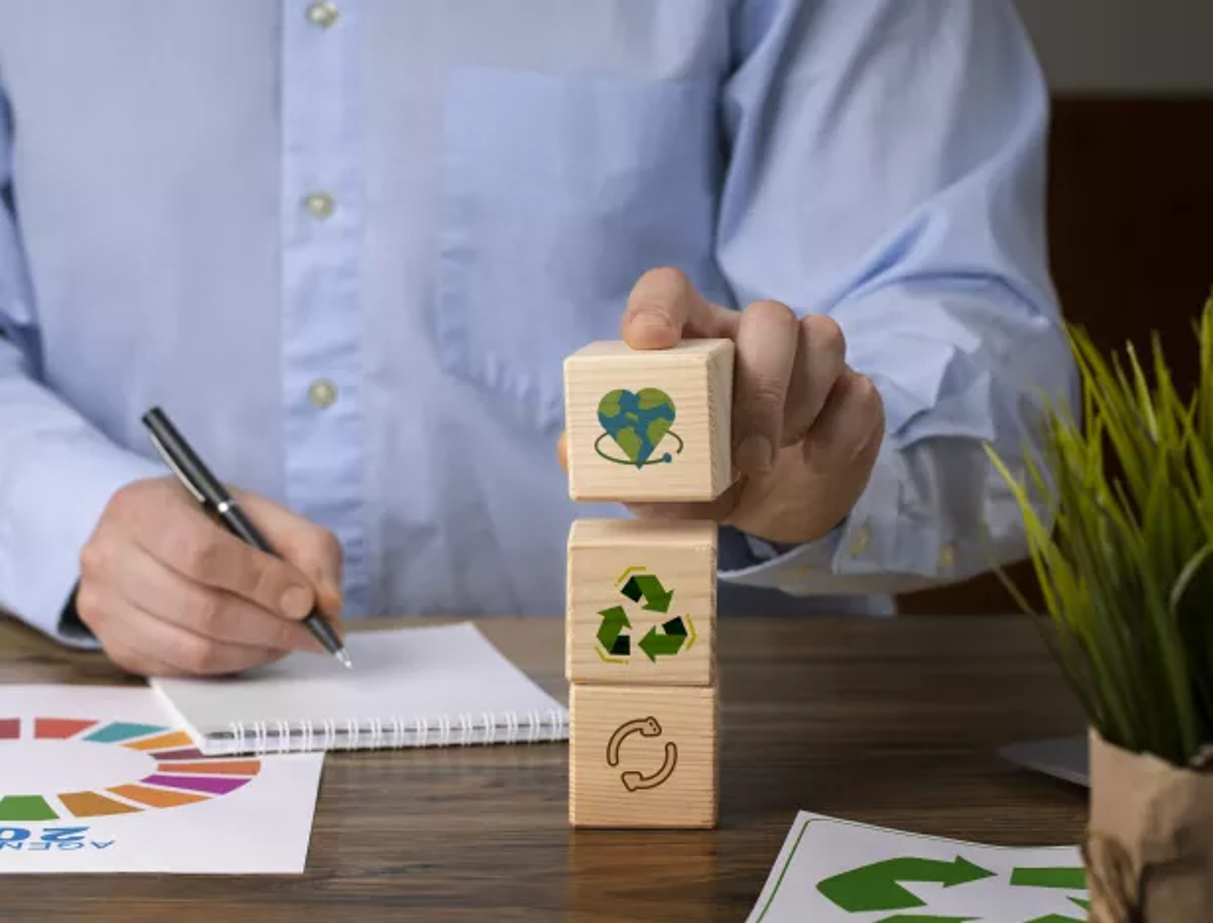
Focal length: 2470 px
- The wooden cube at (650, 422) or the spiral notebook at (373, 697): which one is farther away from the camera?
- The spiral notebook
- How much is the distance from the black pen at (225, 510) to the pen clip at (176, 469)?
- About 0.034 m
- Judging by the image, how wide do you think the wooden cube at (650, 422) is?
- About 0.051 m
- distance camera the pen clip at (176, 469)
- About 0.999 m
